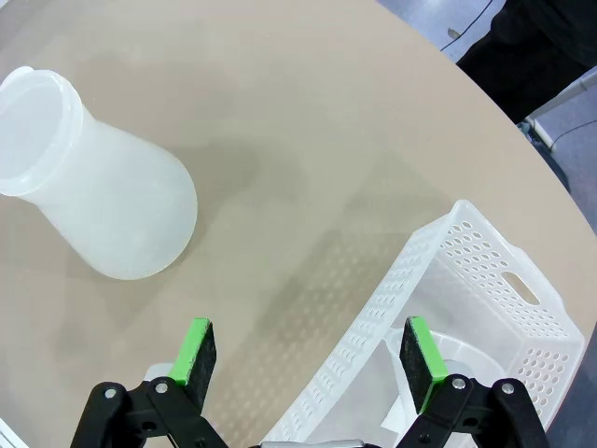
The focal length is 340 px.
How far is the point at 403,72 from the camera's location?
1.024ft

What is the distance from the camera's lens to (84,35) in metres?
0.254

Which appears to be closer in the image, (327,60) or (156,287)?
(156,287)

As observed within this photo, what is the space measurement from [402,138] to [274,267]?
16.8cm

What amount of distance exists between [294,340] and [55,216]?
0.195 meters

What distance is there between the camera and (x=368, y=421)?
25.7cm

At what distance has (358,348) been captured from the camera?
204mm

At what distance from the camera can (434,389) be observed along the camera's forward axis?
100 mm

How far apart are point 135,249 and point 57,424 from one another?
20.0cm

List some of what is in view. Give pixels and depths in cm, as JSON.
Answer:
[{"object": "flask", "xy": [104, 205], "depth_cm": 13.5}]

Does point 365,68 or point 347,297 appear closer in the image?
point 347,297

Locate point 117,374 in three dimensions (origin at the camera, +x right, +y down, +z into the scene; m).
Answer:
(-0.148, 0.116, 0.227)

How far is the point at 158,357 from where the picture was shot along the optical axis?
0.236m

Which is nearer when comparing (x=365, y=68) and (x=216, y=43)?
(x=216, y=43)

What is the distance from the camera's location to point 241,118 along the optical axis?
0.272m

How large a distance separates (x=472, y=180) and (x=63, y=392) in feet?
1.423

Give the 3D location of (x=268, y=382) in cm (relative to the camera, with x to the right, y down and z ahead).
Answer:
(-2.5, 12.0, 24.9)

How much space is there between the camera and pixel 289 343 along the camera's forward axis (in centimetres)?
25.6
